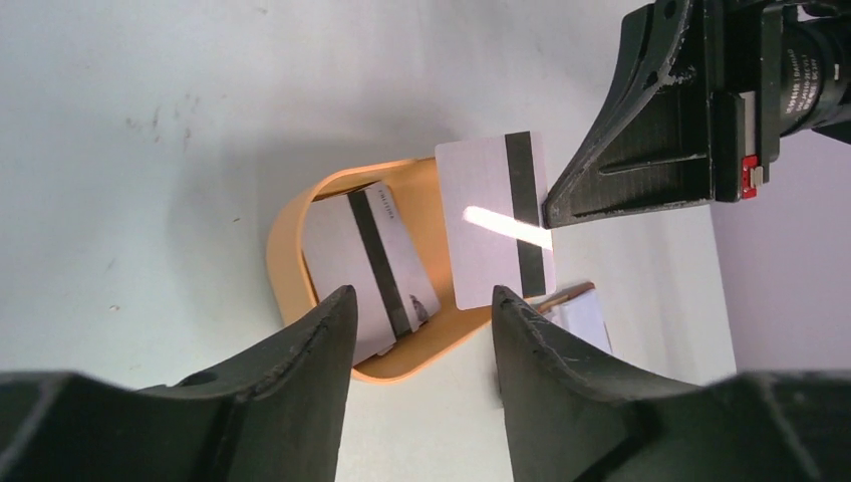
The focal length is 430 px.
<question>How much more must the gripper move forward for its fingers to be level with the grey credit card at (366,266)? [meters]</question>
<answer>around 0.057 metres</answer>
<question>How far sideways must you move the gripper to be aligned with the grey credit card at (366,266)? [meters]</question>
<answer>left: 0.031 metres</answer>
